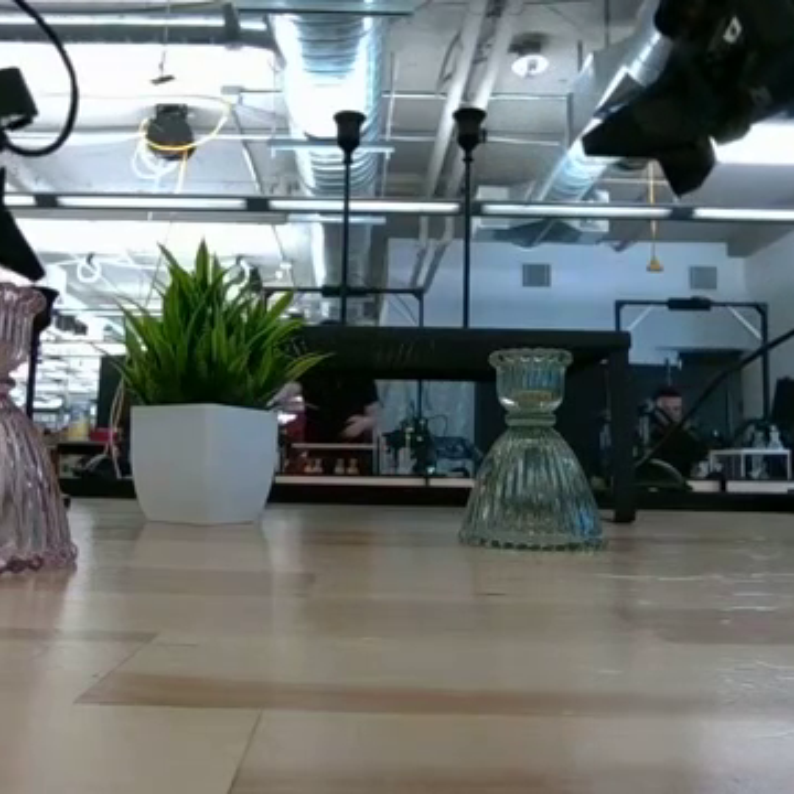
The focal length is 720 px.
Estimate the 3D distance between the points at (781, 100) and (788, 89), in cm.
0.7
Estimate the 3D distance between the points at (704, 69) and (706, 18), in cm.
5.2
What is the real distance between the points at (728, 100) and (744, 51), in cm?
2.8
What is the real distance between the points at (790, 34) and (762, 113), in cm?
9.0
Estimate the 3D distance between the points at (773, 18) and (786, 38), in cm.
1.3
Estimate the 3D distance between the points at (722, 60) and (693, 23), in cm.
6.8
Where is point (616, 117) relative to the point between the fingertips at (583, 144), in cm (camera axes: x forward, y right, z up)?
-1.2, 1.7, 1.3
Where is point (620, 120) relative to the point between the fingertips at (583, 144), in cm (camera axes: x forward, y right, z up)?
-1.4, 2.0, 1.1
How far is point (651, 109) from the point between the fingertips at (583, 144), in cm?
4.5
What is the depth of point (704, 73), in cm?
43.6
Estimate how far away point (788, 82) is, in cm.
44.1
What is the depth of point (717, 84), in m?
0.434
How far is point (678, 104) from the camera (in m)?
0.457
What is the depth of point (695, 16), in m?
0.468
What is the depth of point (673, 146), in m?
0.474
